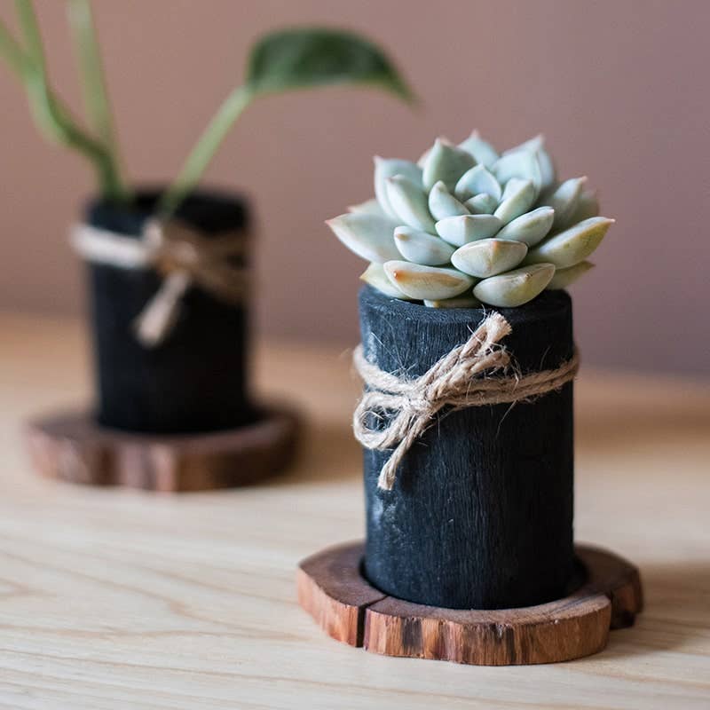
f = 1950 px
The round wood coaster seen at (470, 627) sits 46.3 cm from the camera.
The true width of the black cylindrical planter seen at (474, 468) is 5.0 cm.
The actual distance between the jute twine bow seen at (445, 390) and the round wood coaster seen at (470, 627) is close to 5.7 cm.
